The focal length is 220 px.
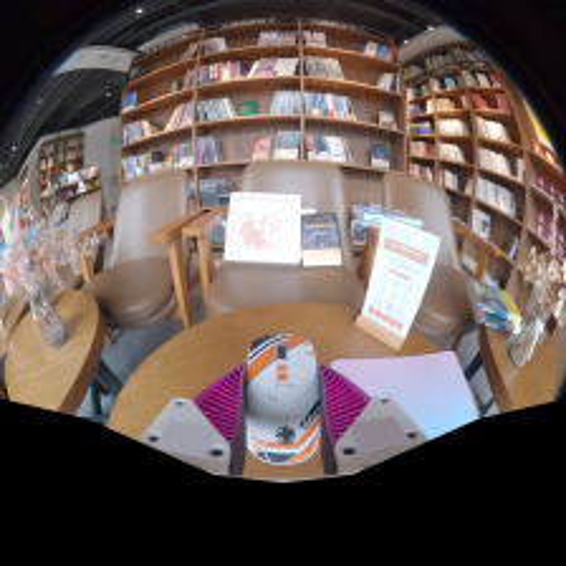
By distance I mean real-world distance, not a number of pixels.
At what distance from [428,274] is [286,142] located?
1.560 m

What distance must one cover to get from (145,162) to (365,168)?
191.2 centimetres

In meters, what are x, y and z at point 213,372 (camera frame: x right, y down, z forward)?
(-0.108, 0.140, 0.311)

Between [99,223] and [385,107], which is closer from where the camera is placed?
[99,223]

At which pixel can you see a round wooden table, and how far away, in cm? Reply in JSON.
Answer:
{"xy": [178, 367], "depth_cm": 31.3}

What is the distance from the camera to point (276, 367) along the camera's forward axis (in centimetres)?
13.1

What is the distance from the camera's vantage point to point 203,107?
1235 mm

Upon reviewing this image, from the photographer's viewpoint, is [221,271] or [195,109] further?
[195,109]

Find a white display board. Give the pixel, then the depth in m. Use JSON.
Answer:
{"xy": [264, 228], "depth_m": 0.838}

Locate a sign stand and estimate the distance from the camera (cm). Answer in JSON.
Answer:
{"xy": [397, 279], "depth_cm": 32.8}

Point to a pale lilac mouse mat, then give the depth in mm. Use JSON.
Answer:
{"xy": [418, 392], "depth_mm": 262}

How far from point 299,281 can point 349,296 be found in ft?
0.567

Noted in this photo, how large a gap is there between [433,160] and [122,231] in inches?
134.11

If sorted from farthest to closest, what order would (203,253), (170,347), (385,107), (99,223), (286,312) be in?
1. (385,107)
2. (99,223)
3. (203,253)
4. (286,312)
5. (170,347)

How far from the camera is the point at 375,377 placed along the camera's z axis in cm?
30.0

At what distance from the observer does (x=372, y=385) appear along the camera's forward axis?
0.289 metres

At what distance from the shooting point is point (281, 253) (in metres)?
0.832

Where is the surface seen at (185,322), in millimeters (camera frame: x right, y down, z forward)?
(-374, 154, 783)

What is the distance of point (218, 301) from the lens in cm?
62.6

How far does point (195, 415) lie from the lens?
0.277 feet

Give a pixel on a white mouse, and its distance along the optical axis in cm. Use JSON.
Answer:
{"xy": [284, 390], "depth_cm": 12.1}

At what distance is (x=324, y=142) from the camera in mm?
1416
